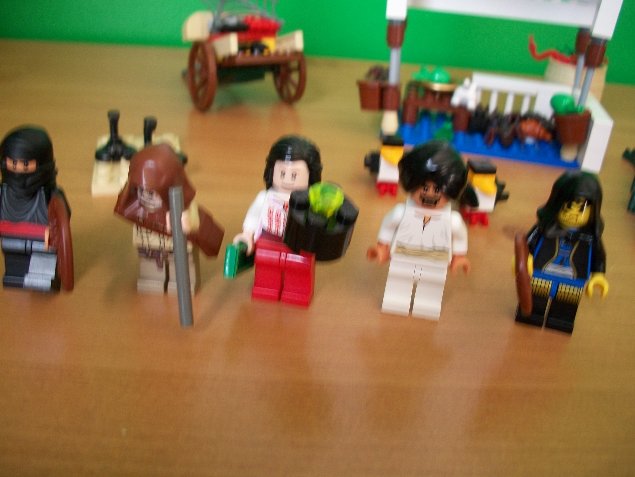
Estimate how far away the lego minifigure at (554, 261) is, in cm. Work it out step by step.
Edges: (565, 171), (572, 332)
Actual span ≈ 4.2 cm
Apparent span = √((572 − 565)² + (332 − 171)²) = 161 px
Focal length ≈ 640 px
Depth = focal length × actual span ÷ apparent span = 640 × 4.2 ÷ 161 = 16.7 cm
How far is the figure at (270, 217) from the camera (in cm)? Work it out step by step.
Edges: (283, 136), (271, 299)
Actual span ≈ 4.3 cm
Apparent span = √((283 − 271)² + (299 − 136)²) = 163 px
Depth = focal length × actual span ÷ apparent span = 640 × 4.3 ÷ 163 = 16.9 cm
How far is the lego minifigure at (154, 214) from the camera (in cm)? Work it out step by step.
Edges: (148, 145), (192, 294)
Actual span ≈ 4.0 cm
Apparent span = √((192 − 148)² + (294 − 145)²) = 155 px
Depth = focal length × actual span ÷ apparent span = 640 × 4.0 ÷ 155 = 16.5 cm
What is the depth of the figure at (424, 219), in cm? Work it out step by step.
Edges: (426, 142), (432, 319)
Actual span ≈ 4.6 cm
Apparent span = √((432 − 426)² + (319 − 142)²) = 177 px
Depth = focal length × actual span ÷ apparent span = 640 × 4.6 ÷ 177 = 16.6 cm
